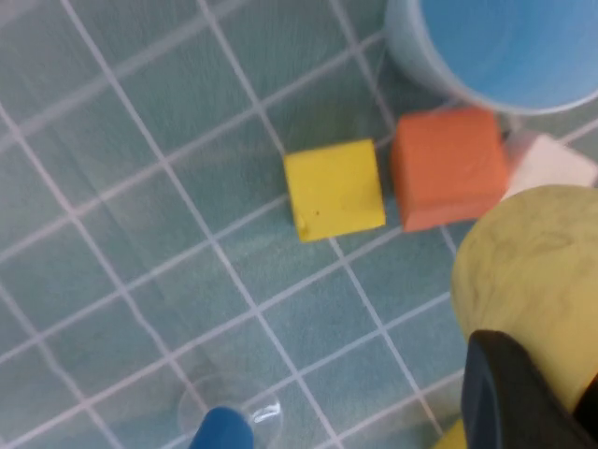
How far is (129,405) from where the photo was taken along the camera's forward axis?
28.7 cm

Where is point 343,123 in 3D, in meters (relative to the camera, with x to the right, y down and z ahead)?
(0.020, -0.049, 0.259)

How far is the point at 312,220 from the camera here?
8.91 inches

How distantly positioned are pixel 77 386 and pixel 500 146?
0.227m

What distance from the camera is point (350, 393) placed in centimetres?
28.4

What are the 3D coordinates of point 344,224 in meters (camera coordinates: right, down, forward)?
(0.018, -0.003, 0.227)

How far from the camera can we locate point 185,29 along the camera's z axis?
25.0 cm

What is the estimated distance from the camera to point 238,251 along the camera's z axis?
10.51 inches

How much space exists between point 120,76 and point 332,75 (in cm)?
9.4

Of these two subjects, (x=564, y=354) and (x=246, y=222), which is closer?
(x=564, y=354)

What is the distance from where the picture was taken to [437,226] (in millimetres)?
268

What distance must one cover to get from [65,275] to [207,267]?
6.8 cm

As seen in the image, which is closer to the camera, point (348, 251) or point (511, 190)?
point (511, 190)

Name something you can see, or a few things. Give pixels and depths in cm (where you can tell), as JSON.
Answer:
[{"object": "yellow cup", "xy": [533, 271]}, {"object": "white block", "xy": [551, 165], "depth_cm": 23.4}]

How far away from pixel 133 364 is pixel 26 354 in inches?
2.01

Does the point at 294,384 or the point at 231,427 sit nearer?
the point at 231,427

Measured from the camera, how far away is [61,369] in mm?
282

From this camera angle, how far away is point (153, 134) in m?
0.260
